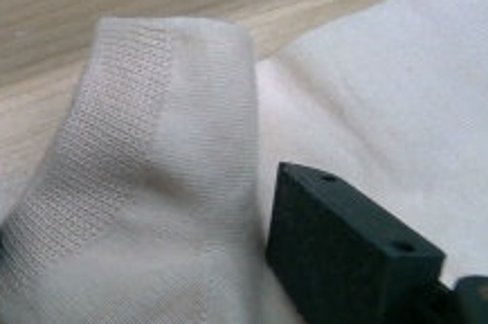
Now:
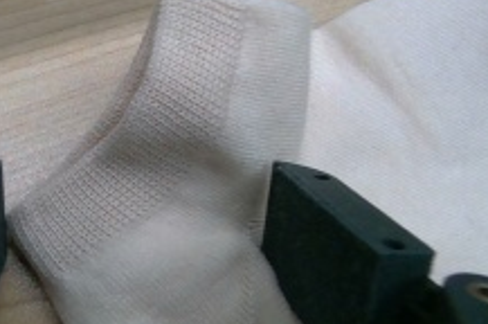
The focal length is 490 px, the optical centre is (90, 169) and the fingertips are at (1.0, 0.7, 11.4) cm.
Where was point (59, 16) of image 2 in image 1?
[28, 51]
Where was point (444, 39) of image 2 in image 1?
[398, 60]
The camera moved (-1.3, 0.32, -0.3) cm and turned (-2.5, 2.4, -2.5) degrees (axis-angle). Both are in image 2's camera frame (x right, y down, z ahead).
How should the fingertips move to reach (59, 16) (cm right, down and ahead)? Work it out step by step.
Match in image 1: (28, 51)
Lens distortion: small
Corrected for the turn = (28, 51) rotated by (2.5, -2.4, 2.5) degrees = (12, 24)
Parallax in x = 12 − 59 = -47 px
Pixels from centre = 12 − 90 = -78 px
Depth = (focal length × move right − pixels from centre × move ahead) / parallax = (490 × (-1.3) − (-78) × (-0.3)) / (-47) = (-637 − 23.4) / (-47) = -660.4 / (-47) = 14.1 cm
Right of the camera = (x − centre x) × depth / focal length = (59 − 90) × 14.1 / 490 = -0.9 cm
Down from the camera = (y − centre y) × depth / focal length = (16 − 169) × 14.1 / 490 = -4.4 cm
Offset = (right, down, depth) − fingertips = (-0.9, -4.4, 14.1) − (1.0, 0.7, 11.4) = (-1.9, -5.1, 2.7) cm
Between the fingers? no
